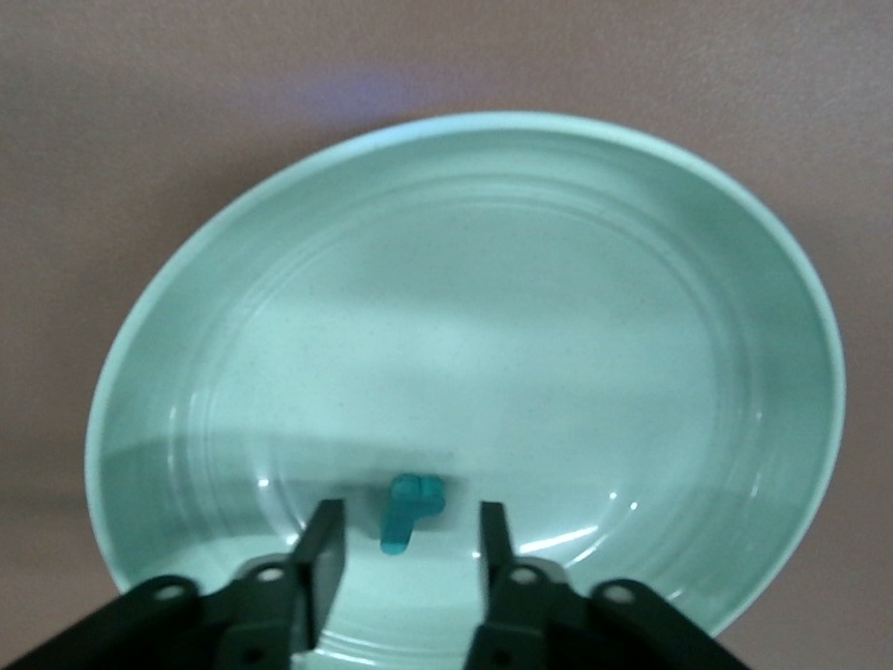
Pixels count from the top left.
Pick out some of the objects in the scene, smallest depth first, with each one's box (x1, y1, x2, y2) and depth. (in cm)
light green bowl: [87, 113, 844, 669], 15.0 cm
teal plastic piece: [381, 475, 445, 556], 16.0 cm

